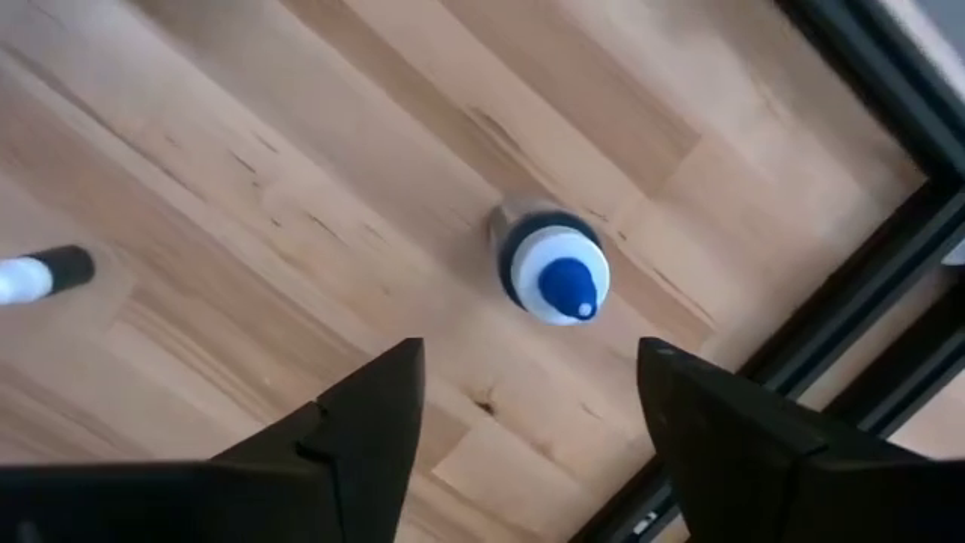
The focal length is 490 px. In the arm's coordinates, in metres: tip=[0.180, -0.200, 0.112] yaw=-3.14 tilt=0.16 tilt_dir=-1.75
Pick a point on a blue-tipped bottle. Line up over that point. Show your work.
Blue-tipped bottle: at (554, 269)
Where the gripper would land: (521, 314)
Offset right in the picture: about 0.008 m
Offset up in the picture: about 0.015 m
Picture right, in the arm's axes = (cos(yaw), sin(yaw)) = (cos(-3.14), sin(-3.14)) = (-1.000, -0.002)
Picture up, in the arm's axes = (-sin(yaw), cos(yaw)) = (0.002, -1.000)
Move = offset right * picture right + offset up * picture up = 0.008 * (-1.000, -0.002) + 0.015 * (0.002, -1.000) = (-0.008, -0.015) m
Target = tip + move = (0.180, -0.200) + (-0.008, -0.015) = (0.172, -0.215) m
Length of the move = sqrt((-0.008)^2 + (-0.015)^2) = 0.017 m
Lined up to begin with (within 0.02 m)? 0.017 < 0.02, so yes
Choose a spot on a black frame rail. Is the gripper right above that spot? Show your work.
Black frame rail: at (890, 227)
Where the gripper would land: (521, 314)
Offset right in the picture: about 0.184 m
Offset up in the picture: about 0.017 m
Picture right, in the arm's axes = (cos(yaw), sin(yaw)) = (cos(-3.14), sin(-3.14)) = (-1.000, -0.002)
Picture up, in the arm's axes = (-sin(yaw), cos(yaw)) = (0.002, -1.000)
Move = offset right * picture right + offset up * picture up = 0.184 * (-1.000, -0.002) + 0.017 * (0.002, -1.000) = (-0.184, -0.017) m
Target = tip + move = (0.180, -0.200) + (-0.184, -0.017) = (-0.004, -0.217) m
Length of the move = sqrt((-0.184)^2 + (-0.017)^2) = 0.185 m
Lined up (within 0.02 m)? 0.185 >= 0.02, so no
